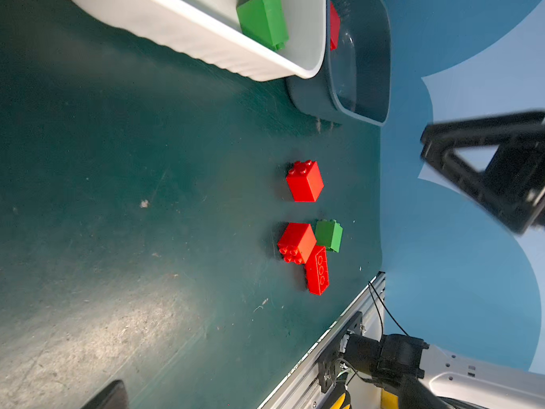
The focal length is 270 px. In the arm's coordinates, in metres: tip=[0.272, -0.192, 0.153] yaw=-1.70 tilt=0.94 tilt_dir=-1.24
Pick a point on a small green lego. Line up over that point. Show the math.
Small green lego: pixel (261, 13)
Where the gripper would land: (95, 299)
Error right in the picture ~ 0.138 m
Error up in the picture ~ 0.222 m
Picture right, in the arm's axes = (cos(yaw), sin(yaw)) = (cos(-1.70), sin(-1.70)) = (-0.129, -0.992)
Picture up, in the arm's axes = (-sin(yaw), cos(yaw)) = (0.992, -0.129)
Move = error right * picture right + error up * picture up = 0.138 * (-0.129, -0.992) + 0.222 * (0.992, -0.129) = (0.202, -0.166) m
Target = tip + move = (0.272, -0.192) + (0.202, -0.166) = (0.474, -0.358) m
Length of the move = sqrt(0.202**2 + (-0.166)**2) = 0.261 m
Already lined up (within 0.02 m)? 0.261 >= 0.02, so no
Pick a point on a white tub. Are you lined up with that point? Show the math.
White tub: pixel (192, 22)
Where the gripper would land: (95, 299)
Error right in the picture ~ 0.034 m
Error up in the picture ~ 0.156 m
Picture right, in the arm's axes = (cos(yaw), sin(yaw)) = (cos(-1.70), sin(-1.70)) = (-0.129, -0.992)
Picture up, in the arm's axes = (-sin(yaw), cos(yaw)) = (0.992, -0.129)
Move = error right * picture right + error up * picture up = 0.034 * (-0.129, -0.992) + 0.156 * (0.992, -0.129) = (0.150, -0.054) m
Target = tip + move = (0.272, -0.192) + (0.150, -0.054) = (0.422, -0.246) m
Length of the move = sqrt(0.150**2 + (-0.054)**2) = 0.159 m
Lined up (within 0.02 m)? 0.159 >= 0.02, so no
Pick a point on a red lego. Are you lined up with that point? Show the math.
Red lego: pixel (304, 178)
Where the gripper would land: (95, 299)
Error right in the picture ~ 0.232 m
Error up in the picture ~ 0.089 m
Picture right, in the arm's axes = (cos(yaw), sin(yaw)) = (cos(-1.70), sin(-1.70)) = (-0.129, -0.992)
Picture up, in the arm's axes = (-sin(yaw), cos(yaw)) = (0.992, -0.129)
Move = error right * picture right + error up * picture up = 0.232 * (-0.129, -0.992) + 0.089 * (0.992, -0.129) = (0.058, -0.242) m
Target = tip + move = (0.272, -0.192) + (0.058, -0.242) = (0.330, -0.434) m
Length of the move = sqrt(0.058**2 + (-0.242)**2) = 0.249 m
Lined up (within 0.02 m)? 0.249 >= 0.02, so no
